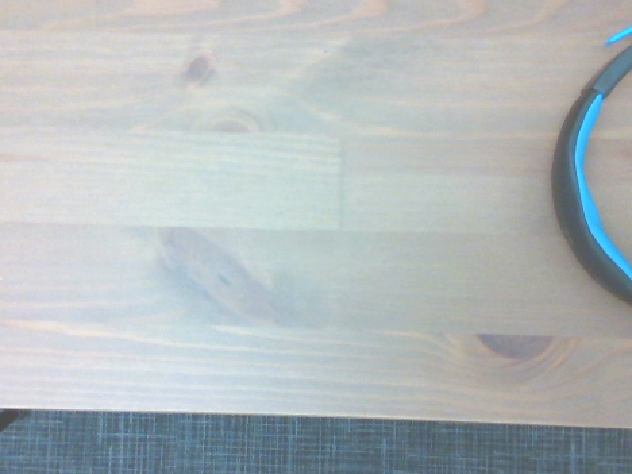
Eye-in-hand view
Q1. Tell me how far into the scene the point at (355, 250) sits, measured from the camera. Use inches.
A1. 14.3 in

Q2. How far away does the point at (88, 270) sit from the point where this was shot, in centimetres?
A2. 37.4 cm

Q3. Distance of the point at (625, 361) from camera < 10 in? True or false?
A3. false

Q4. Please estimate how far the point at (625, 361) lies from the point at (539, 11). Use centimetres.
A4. 15.9 cm

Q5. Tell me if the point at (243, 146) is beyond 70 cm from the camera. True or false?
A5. false

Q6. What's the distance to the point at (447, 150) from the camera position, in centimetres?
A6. 36.1 cm

